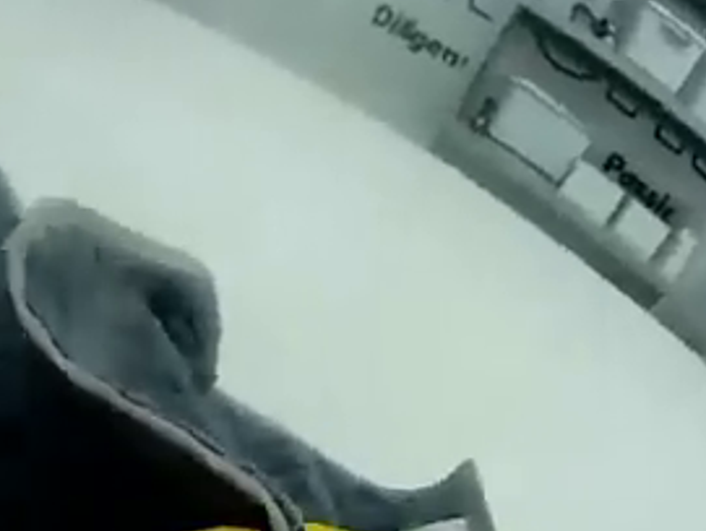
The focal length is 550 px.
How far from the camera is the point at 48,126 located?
35.0 cm

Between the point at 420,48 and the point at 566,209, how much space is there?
1.040m

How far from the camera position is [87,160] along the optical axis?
0.342m

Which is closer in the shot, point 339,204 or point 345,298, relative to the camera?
point 345,298

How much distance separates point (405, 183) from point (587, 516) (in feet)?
1.555

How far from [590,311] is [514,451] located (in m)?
0.433

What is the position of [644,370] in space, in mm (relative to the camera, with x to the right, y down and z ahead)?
(372, 128, 620)

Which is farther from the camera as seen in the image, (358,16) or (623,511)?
(358,16)

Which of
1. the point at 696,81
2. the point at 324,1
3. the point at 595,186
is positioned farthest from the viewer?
the point at 324,1

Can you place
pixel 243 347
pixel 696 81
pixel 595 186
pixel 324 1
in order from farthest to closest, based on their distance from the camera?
pixel 324 1 > pixel 595 186 > pixel 696 81 > pixel 243 347

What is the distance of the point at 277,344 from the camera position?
0.289m

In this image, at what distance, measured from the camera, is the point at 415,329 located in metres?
0.388

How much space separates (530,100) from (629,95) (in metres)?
0.647

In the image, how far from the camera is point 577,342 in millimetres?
557

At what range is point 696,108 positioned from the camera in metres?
1.682

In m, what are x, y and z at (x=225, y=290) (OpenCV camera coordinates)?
(-0.071, 0.014, 0.304)

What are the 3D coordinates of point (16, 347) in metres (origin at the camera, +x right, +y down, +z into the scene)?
(-0.120, 0.030, 0.171)

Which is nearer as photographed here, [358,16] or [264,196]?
[264,196]

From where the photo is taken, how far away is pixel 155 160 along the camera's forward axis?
393 millimetres

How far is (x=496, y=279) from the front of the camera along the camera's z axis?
0.574 m

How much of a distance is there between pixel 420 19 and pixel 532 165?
891mm

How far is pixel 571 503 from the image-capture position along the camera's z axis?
309mm

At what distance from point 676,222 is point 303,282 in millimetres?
2620
